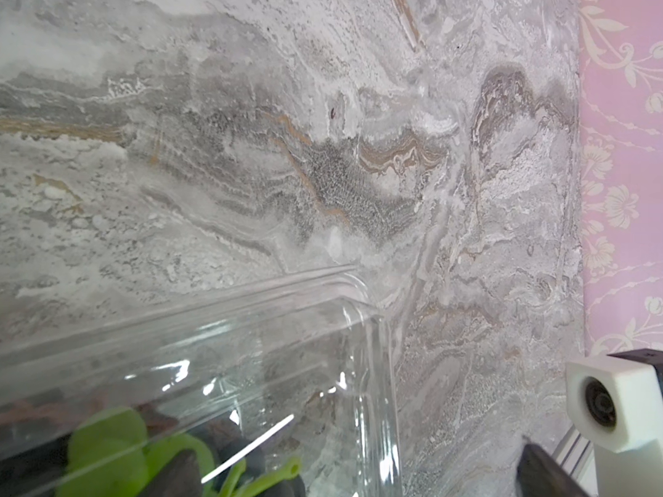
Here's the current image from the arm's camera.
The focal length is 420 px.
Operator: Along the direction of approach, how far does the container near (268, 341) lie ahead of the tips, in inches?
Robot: About 3.4 inches
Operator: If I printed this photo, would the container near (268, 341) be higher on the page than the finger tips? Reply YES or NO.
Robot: YES
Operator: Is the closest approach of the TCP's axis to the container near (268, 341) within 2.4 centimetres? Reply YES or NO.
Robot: NO
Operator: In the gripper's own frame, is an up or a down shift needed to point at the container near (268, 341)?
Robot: Down
